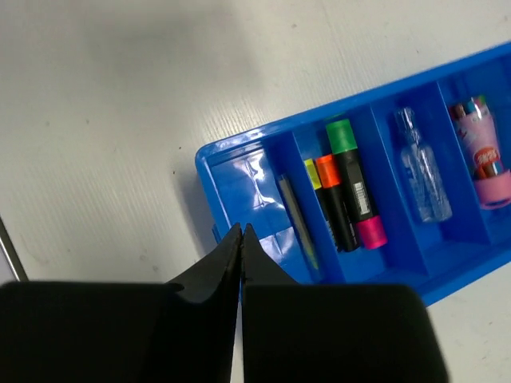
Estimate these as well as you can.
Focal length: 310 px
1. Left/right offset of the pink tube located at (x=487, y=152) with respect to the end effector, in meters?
0.261 m to the right.
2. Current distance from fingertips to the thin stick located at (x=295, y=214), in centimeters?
18.5 cm.
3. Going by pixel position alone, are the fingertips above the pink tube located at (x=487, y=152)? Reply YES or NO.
NO.
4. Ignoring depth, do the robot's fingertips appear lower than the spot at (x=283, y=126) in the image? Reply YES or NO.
YES.
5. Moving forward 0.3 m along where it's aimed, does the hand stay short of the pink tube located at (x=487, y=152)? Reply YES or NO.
NO.
